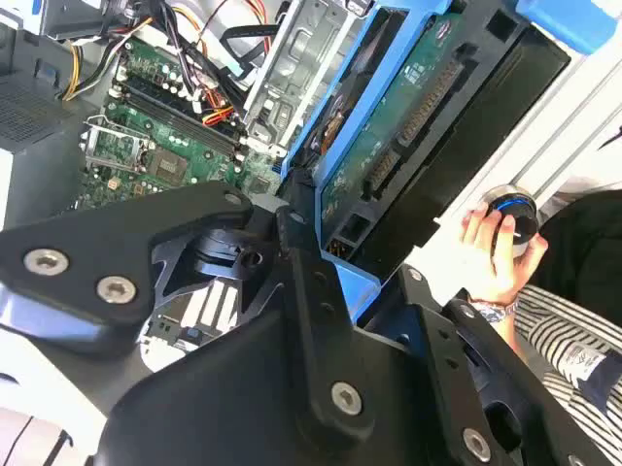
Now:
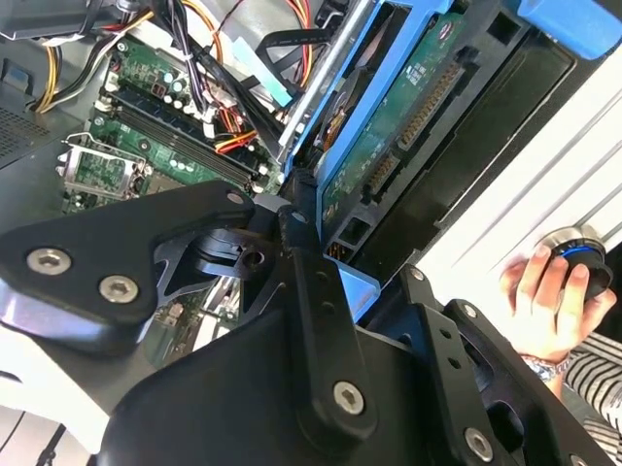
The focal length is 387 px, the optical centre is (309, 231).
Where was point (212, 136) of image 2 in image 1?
[200, 111]
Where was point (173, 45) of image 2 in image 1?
[168, 43]
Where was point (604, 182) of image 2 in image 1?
[529, 145]
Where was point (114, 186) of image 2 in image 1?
[124, 160]
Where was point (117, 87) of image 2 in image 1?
[125, 78]
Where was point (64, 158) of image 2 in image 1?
[85, 136]
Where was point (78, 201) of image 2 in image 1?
[96, 173]
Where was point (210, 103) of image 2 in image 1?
[197, 86]
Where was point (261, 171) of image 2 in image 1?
[242, 142]
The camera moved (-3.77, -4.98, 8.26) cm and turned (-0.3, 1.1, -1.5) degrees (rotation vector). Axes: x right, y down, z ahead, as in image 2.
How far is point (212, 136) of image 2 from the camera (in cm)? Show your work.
In image 1: (200, 111)
Lens distortion: small
With the camera's turn undone = (200, 111) rotated by (0.3, -1.1, 1.5) degrees = (195, 105)
Disparity in y = 105 - 136 = -31 px
Pixels from centre = 105 - 231 = -126 px
Depth = (focal length × move down - pixels from centre × move ahead) / disparity = (387 × (-4.98) - (-126) × 8.26) / (-31) = (-1927.26 - (-1040.76)) / (-31) = -886.5 / (-31) = 28.6 cm
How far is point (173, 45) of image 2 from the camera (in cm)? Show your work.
In image 1: (168, 43)
Lens distortion: small
With the camera's turn undone = (168, 43) rotated by (0.3, -1.1, 1.5) degrees = (164, 35)
Disparity in y = 35 - 45 = -10 px
Pixels from centre = 35 - 231 = -196 px
Depth = (focal length × move down - pixels from centre × move ahead) / disparity = (387 × (-4.98) - (-196) × 8.26) / (-10) = (-1927.26 - (-1618.96)) / (-10) = -308.3 / (-10) = 30.8 cm
